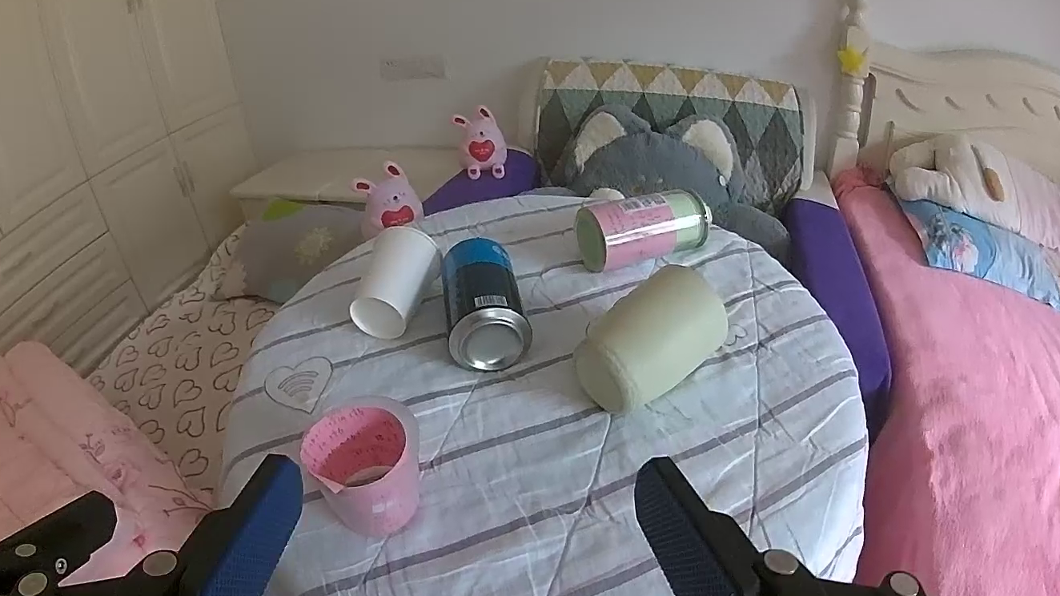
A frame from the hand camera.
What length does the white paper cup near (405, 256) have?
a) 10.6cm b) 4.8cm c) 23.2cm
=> a)
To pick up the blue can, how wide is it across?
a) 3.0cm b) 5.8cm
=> b)
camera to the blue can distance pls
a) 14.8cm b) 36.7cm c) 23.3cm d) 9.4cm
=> b)
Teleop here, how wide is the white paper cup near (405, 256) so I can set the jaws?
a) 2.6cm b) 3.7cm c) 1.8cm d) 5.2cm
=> d)
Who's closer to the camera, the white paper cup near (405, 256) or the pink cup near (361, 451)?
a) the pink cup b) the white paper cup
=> a)
